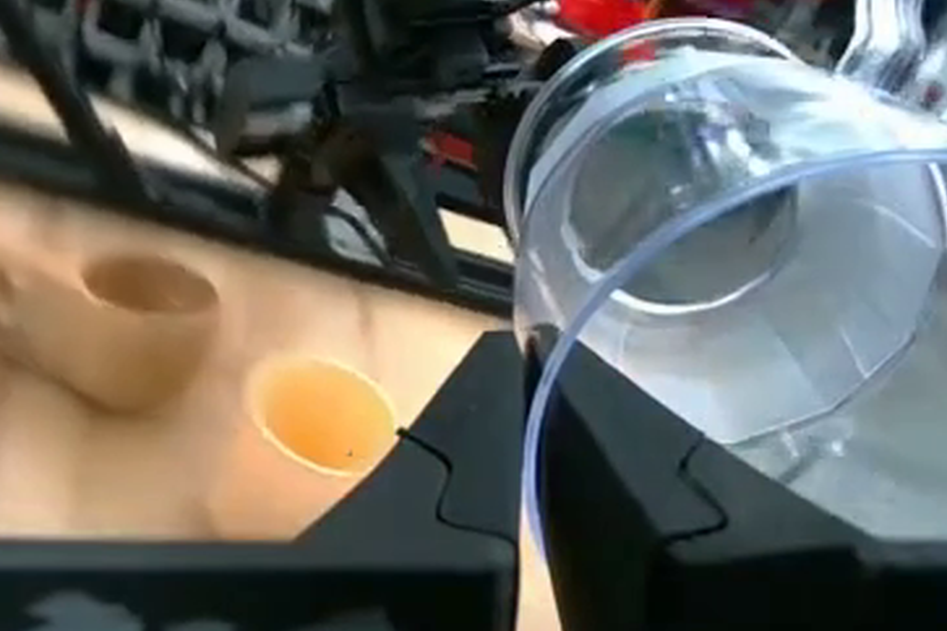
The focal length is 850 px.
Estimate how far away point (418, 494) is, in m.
0.064
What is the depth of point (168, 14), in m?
2.122
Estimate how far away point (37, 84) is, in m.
0.588
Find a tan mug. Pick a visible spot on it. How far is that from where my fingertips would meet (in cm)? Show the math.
Where the fingertips would meet: at (523, 363), depth ≈ 10.9 cm
Tan mug: at (108, 322), depth ≈ 45.8 cm
Ahead = object depth - fingertip depth = 45.8 - 10.9 = 34.9 cm
Right of the fingertips ≈ -19.1 cm
Down from the fingertips ≈ 3.7 cm
Distance = sqrt(ahead^2 + right^2 + down^2) = sqrt(34.9^2 + (-19.1)^2 + 3.7^2) = 40.0 cm
